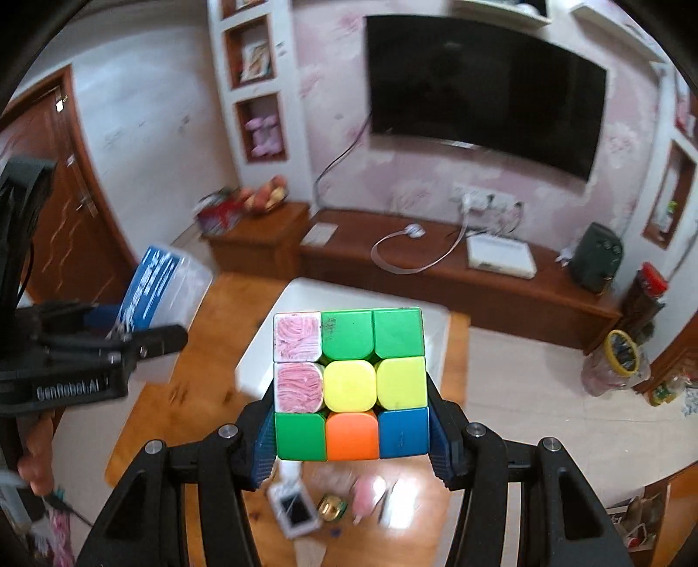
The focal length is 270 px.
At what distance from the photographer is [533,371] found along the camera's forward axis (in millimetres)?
1084

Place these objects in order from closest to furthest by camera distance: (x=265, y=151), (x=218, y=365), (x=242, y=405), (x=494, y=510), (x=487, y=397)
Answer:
(x=494, y=510)
(x=242, y=405)
(x=218, y=365)
(x=487, y=397)
(x=265, y=151)

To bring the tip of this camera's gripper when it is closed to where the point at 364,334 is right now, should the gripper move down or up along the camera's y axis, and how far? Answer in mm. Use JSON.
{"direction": "up", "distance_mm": 28}

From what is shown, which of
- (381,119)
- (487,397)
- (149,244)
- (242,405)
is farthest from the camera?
(149,244)

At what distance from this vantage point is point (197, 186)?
6.589 feet

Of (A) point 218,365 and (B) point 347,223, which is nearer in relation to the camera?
(A) point 218,365

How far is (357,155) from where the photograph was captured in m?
1.167

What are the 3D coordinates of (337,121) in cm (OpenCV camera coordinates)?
(-7.4, -88.5, 104.9)

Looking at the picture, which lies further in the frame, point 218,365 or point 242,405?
point 218,365

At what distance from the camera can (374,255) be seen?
1136mm

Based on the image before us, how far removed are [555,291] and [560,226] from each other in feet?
1.293

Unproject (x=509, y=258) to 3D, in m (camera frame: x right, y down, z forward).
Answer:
(0.688, -0.221, 1.027)

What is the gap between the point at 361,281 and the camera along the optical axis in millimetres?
1271

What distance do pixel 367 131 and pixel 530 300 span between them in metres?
1.065

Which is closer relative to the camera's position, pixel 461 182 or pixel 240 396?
pixel 240 396

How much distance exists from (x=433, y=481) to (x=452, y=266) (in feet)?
2.985

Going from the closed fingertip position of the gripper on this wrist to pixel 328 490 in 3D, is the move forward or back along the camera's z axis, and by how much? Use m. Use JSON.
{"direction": "forward", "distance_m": 0.205}

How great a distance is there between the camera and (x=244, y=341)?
52.6 centimetres

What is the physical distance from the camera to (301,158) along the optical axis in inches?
45.61

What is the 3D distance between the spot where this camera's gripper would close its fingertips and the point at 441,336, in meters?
0.338

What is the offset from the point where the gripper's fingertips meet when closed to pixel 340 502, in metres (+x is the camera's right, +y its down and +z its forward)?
(-0.019, 0.225, 0.167)

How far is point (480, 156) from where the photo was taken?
0.970 m

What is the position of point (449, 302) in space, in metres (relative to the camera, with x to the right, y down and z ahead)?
(0.444, -0.030, 1.188)

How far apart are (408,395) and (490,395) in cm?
117.9

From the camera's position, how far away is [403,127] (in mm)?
943

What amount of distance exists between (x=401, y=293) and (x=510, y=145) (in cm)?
85.8

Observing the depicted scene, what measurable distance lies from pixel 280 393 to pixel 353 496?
13.37 inches
